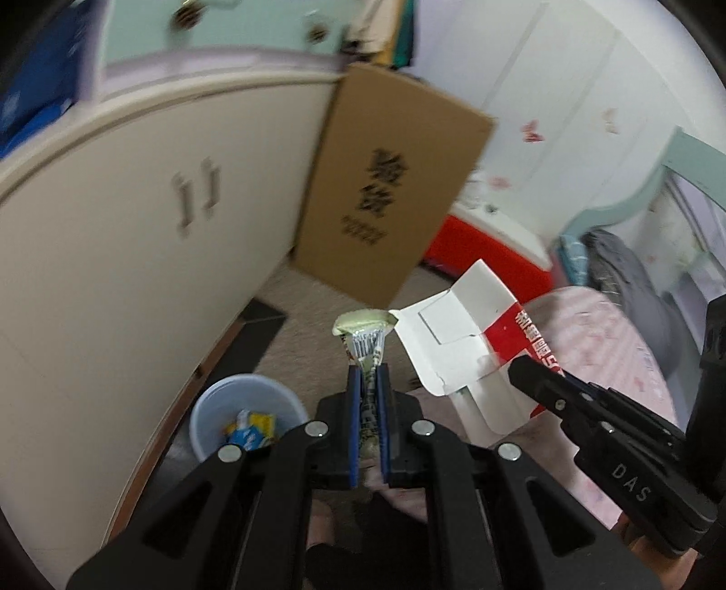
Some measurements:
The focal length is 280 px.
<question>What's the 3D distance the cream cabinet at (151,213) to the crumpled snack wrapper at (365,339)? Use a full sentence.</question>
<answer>A straight line from the cream cabinet at (151,213) to the crumpled snack wrapper at (365,339) would be 39.2 cm long.</answer>
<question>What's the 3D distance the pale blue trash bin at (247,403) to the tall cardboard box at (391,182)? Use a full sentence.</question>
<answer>A straight line from the pale blue trash bin at (247,403) to the tall cardboard box at (391,182) would be 73.6 cm long.</answer>
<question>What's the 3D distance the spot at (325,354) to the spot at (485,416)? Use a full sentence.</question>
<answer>A straight line from the spot at (325,354) to the spot at (485,416) would be 84.5 cm long.</answer>
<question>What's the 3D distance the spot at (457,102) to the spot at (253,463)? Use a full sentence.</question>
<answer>A straight line from the spot at (457,102) to the spot at (253,463) would be 79.9 cm long.</answer>
